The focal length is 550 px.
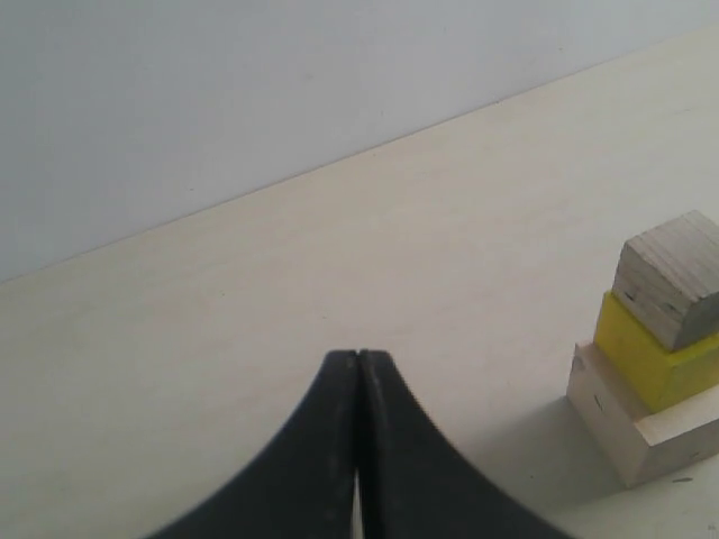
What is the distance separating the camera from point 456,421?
45.5cm

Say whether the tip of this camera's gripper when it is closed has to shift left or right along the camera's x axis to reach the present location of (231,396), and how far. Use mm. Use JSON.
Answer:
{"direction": "left", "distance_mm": 117}

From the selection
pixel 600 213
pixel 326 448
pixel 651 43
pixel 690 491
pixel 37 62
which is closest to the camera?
pixel 326 448

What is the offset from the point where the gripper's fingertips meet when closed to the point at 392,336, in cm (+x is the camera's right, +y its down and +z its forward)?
(3.2, 5.5, 40.1)

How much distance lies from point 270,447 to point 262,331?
0.48 metres

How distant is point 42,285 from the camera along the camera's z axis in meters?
0.66

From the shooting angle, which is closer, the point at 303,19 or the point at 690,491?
the point at 690,491

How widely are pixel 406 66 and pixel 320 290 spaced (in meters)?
0.29

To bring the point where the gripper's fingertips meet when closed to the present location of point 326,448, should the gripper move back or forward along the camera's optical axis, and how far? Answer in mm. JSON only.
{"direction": "back", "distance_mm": 41}

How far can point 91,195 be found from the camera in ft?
2.09

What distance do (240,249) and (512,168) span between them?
0.33 m

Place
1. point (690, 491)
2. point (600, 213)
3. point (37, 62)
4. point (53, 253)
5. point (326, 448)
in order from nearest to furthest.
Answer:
point (326, 448) → point (690, 491) → point (37, 62) → point (600, 213) → point (53, 253)

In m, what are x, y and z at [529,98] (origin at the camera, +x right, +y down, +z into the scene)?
(0.225, -0.191, 0.727)

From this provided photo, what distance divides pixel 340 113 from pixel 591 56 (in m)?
0.35

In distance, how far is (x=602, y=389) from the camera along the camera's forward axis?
1.252 feet

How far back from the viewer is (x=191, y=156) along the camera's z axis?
64.3cm

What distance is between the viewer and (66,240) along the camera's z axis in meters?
0.67

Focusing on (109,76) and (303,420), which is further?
(109,76)

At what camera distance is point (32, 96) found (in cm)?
54.1

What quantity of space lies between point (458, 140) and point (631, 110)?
206 millimetres

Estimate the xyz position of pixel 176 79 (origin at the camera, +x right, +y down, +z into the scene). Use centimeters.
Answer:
(-18.7, -17.1, 57.7)

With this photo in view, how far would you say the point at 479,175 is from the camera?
64.6 cm

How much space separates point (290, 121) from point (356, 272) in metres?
0.20

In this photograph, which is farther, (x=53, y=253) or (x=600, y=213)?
(x=53, y=253)

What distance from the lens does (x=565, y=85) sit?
73.0 cm

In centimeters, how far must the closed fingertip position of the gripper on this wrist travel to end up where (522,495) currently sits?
34.9

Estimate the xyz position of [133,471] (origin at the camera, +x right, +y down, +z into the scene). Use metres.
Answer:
(-0.193, 0.195, 0.481)
